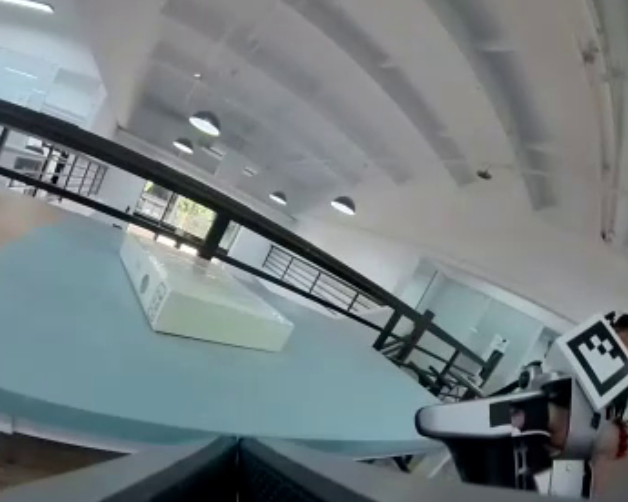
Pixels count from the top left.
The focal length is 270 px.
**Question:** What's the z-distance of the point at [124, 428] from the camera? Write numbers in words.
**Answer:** fourteen centimetres

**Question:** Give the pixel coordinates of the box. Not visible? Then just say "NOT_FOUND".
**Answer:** [201, 297]

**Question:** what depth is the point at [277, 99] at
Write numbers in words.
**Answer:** four hundred ninety-nine centimetres

